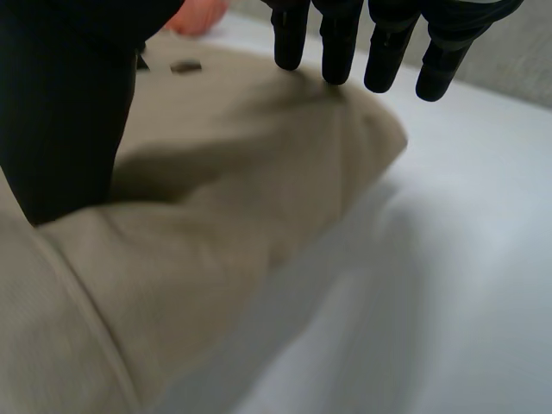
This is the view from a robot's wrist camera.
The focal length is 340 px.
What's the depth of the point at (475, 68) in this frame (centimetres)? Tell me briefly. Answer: Depth: 50.1 cm.
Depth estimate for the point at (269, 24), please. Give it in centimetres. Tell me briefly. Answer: 73.3 cm, roughly.
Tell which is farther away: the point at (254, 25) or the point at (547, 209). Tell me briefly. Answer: The more distant is the point at (254, 25).
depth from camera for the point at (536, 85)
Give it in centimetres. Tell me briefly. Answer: About 45.8 cm from the camera.
